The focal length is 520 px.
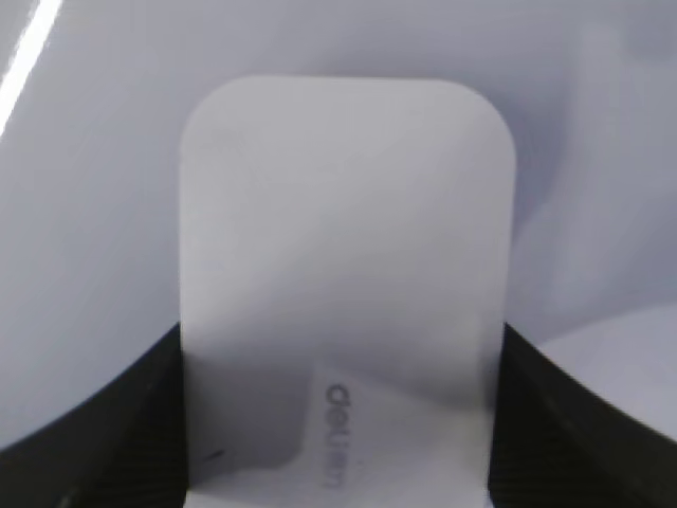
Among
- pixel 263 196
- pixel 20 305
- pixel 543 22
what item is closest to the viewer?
pixel 263 196

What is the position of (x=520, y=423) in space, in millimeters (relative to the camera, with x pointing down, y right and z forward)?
(32, 30, 89)

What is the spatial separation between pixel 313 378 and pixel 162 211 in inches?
2.54

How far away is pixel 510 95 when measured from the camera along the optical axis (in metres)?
0.12

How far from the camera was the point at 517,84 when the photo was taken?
0.396ft

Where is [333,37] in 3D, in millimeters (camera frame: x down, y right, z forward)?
(-46, -2, 121)

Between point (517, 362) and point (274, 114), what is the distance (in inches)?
2.40

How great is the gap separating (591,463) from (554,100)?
8.3 centimetres

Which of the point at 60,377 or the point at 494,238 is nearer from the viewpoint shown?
the point at 494,238

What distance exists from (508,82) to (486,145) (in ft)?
0.12

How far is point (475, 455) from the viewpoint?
0.10 meters

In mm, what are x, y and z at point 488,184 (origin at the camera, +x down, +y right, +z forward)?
(-9, 26, 93)

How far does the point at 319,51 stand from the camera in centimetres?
12.2

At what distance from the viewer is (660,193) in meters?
0.12

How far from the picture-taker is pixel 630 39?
4.62 inches

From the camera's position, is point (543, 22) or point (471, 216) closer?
point (471, 216)

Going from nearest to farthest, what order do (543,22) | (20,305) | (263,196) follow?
1. (263,196)
2. (543,22)
3. (20,305)

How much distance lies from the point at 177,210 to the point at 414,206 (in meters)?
0.07

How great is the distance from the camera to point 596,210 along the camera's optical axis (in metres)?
0.13

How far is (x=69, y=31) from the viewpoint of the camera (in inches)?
4.97

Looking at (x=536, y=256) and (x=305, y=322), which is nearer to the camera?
(x=305, y=322)

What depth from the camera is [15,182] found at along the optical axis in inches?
5.37

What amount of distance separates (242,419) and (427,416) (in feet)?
0.12
